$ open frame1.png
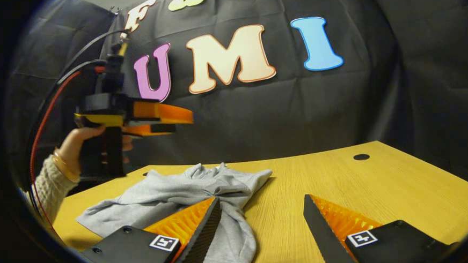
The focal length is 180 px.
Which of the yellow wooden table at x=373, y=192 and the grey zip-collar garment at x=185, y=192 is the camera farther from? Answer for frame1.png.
grey zip-collar garment
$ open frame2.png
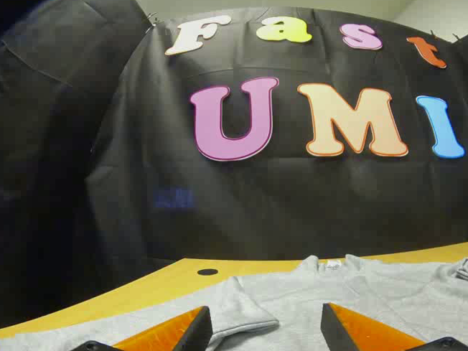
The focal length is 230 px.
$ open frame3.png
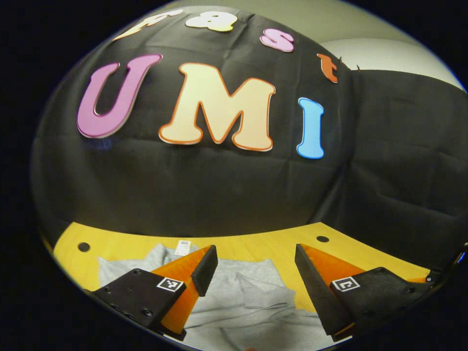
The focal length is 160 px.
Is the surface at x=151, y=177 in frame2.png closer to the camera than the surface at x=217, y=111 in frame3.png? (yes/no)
No.
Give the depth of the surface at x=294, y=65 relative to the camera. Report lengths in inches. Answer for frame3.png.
17.8
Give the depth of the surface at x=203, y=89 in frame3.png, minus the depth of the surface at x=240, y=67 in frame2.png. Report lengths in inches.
-14.9
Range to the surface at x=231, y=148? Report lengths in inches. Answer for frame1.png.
28.4
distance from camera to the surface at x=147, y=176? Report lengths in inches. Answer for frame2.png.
30.5
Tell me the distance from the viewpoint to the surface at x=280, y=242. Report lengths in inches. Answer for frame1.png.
8.3
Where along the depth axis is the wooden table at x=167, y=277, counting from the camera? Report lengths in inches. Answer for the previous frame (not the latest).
19.5
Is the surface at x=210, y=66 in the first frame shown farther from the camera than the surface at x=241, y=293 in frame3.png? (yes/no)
Yes.
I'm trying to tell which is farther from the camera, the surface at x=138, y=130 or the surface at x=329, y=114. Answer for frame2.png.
surface at x=138, y=130
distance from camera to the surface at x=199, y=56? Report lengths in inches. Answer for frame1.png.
27.4
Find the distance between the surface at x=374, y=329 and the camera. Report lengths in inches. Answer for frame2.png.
2.9
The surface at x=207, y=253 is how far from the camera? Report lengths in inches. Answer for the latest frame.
4.6
